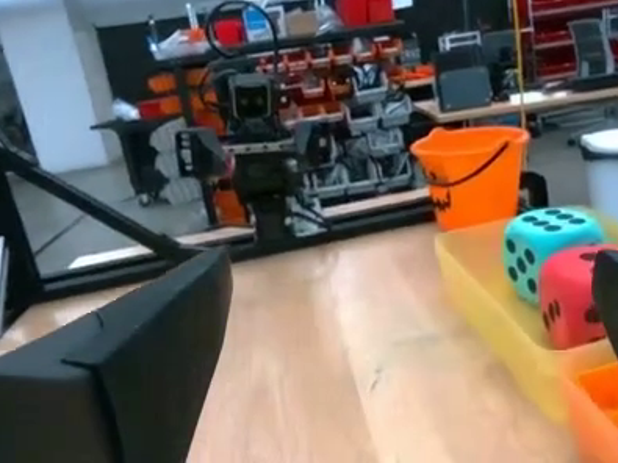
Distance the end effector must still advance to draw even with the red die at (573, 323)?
23.9 cm
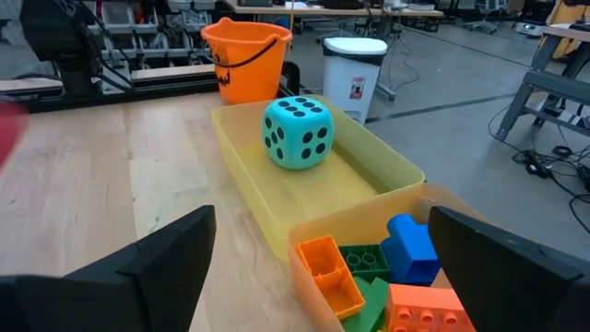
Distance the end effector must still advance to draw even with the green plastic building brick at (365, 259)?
15.1 cm
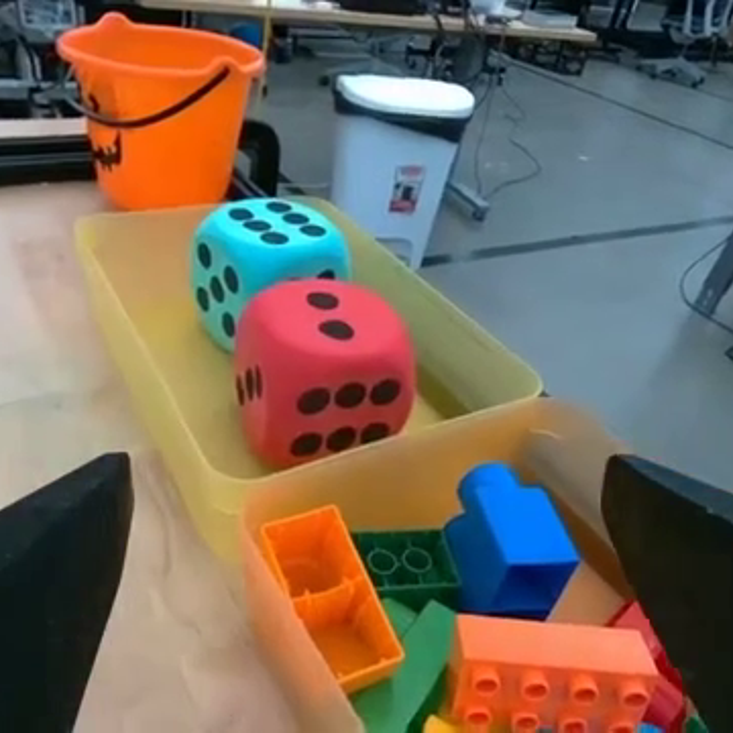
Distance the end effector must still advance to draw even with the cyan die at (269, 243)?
29.8 cm
